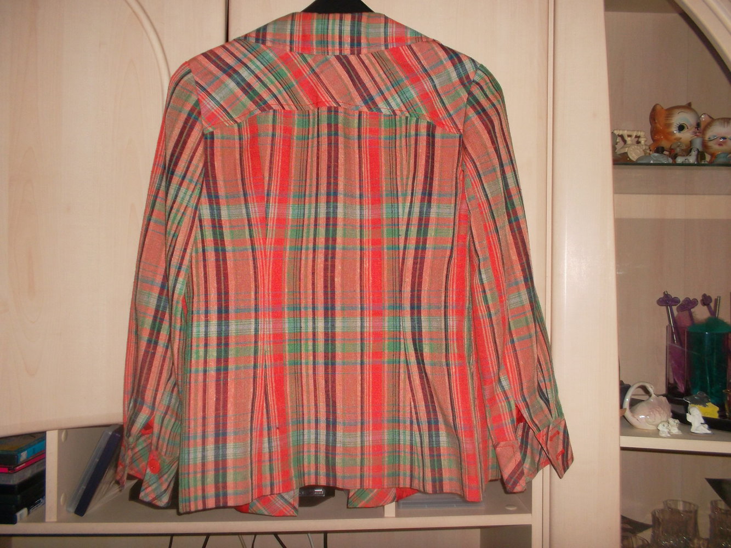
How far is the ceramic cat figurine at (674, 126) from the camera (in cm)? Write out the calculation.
Edge pixels: (672, 106), (672, 156)
Actual span: about 8.4 cm
Span in pixels = 156 - 106 = 50 px
Focal length: about 590 px
Distance from the camera = focal length * actual span / span in pixels = 590 * 8.4 / 50 = 99.1 cm
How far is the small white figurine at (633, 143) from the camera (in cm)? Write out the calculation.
Edge pixels: (613, 145), (648, 145)
Actual span: about 5.9 cm
Span in pixels = 648 - 613 = 35 px
Distance from the camera = focal length * actual span / span in pixels = 590 * 5.9 / 35 = 99.5 cm
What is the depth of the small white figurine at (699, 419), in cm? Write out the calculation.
Edge pixels: (689, 404), (705, 434)
Actual span: about 5.5 cm
Span in pixels = sqrt((705 - 689)^2 + (434 - 404)^2) = 34 px
Distance from the camera = focal length * actual span / span in pixels = 590 * 5.5 / 34 = 95.4 cm
